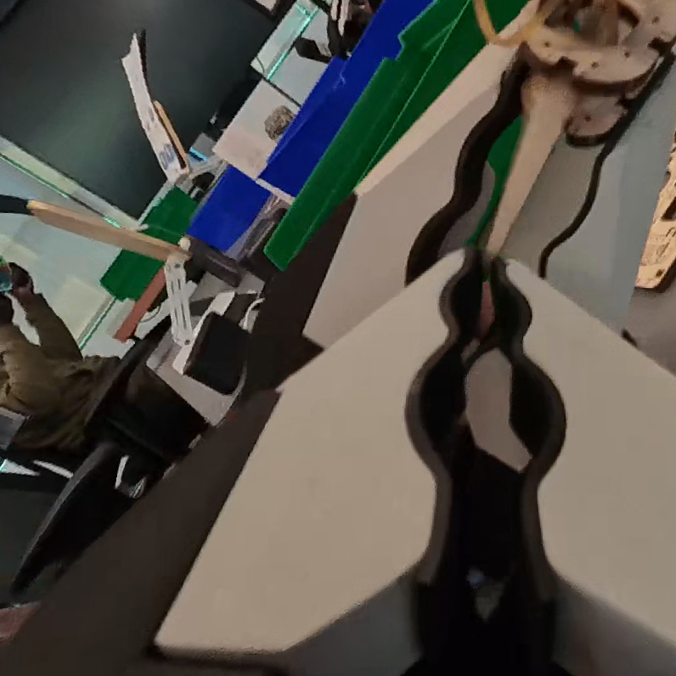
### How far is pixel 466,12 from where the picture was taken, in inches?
19.6

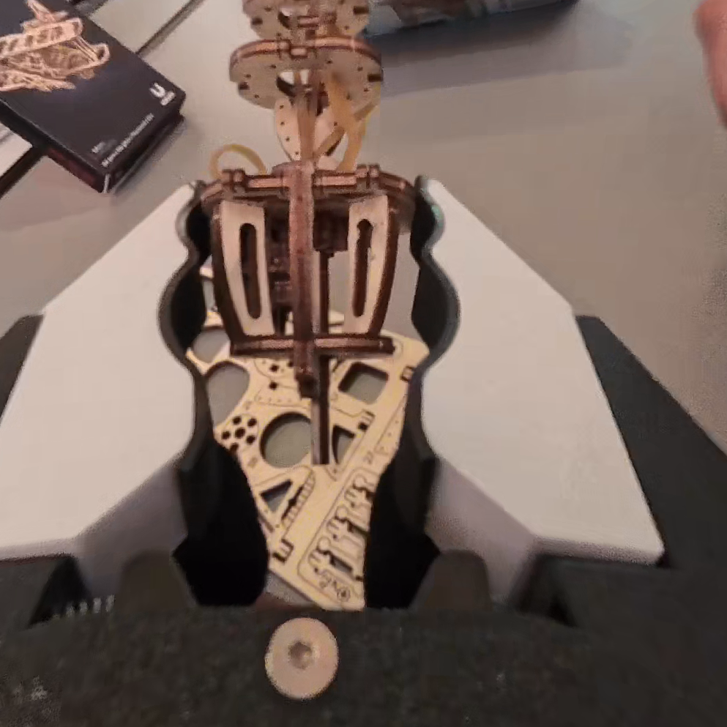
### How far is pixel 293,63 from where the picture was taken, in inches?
4.6

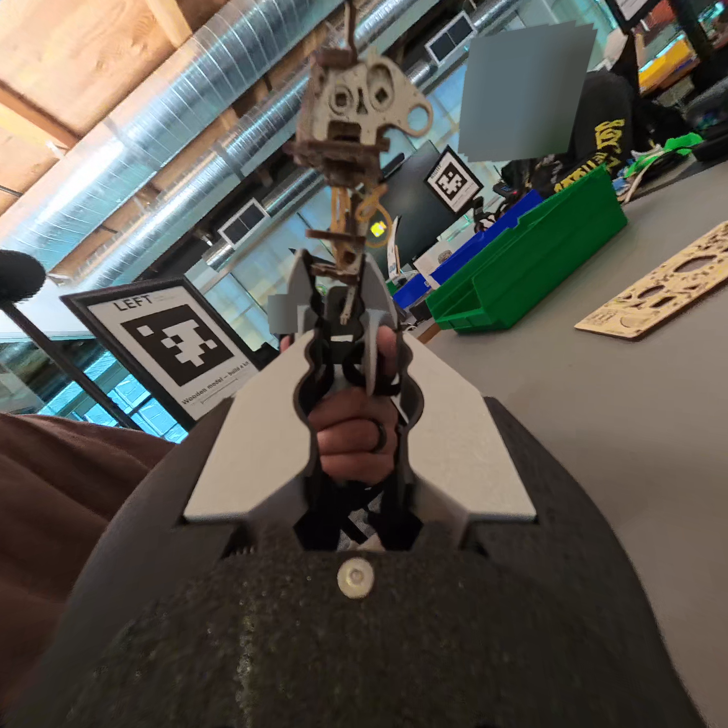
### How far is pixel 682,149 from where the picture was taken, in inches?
22.0

